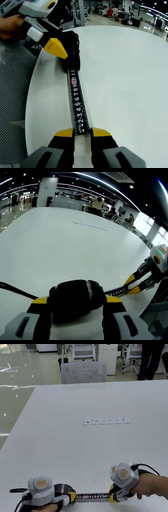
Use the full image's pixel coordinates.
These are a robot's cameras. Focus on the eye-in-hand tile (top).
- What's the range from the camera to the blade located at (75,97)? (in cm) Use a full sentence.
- The blade located at (75,97) appears at a camera distance of 13.8 cm.
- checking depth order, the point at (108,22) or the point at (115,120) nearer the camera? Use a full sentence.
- Checking the point at (108,22) against the point at (115,120), the one with less depth is the point at (115,120).
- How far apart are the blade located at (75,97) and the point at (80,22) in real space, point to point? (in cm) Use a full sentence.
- The Euclidean distance from the blade located at (75,97) to the point at (80,22) measures 96.9 cm.
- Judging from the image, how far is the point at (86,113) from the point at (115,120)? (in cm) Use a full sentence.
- Going straight from the point at (86,113) to the point at (115,120) covers 5.4 cm.
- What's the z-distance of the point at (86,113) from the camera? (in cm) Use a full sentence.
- Seen from the camera, the point at (86,113) lies at a depth of 12.3 cm.
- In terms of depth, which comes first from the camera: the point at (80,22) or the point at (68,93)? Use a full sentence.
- Of the two, the point at (80,22) and the point at (68,93), the one nearest the camera is the point at (68,93).
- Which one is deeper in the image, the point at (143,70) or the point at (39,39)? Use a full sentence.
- As for the point at (39,39) and the point at (143,70), the farther away is the point at (143,70).
